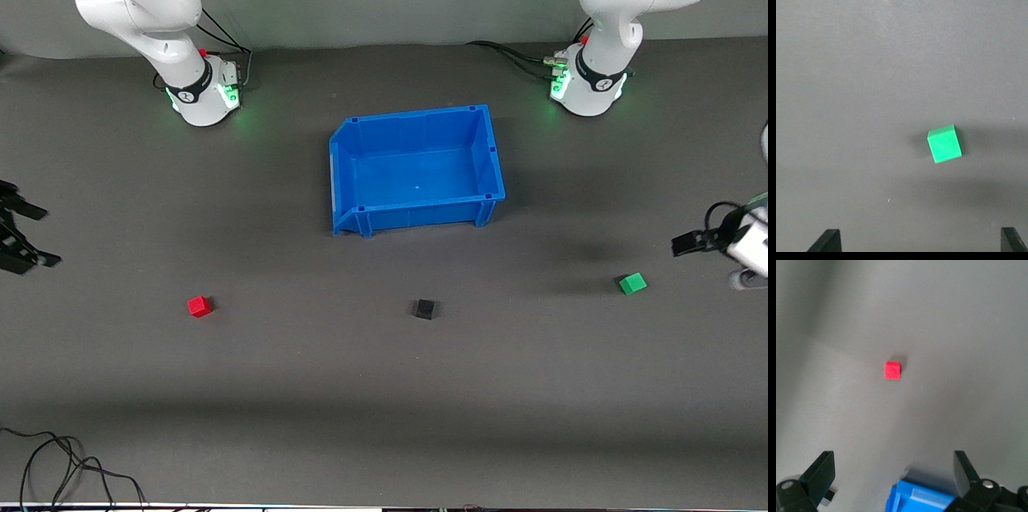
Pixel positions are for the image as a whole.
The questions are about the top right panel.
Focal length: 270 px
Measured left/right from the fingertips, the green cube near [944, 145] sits 1.6 centimeters to the right.
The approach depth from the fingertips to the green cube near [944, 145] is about 18.2 centimeters.
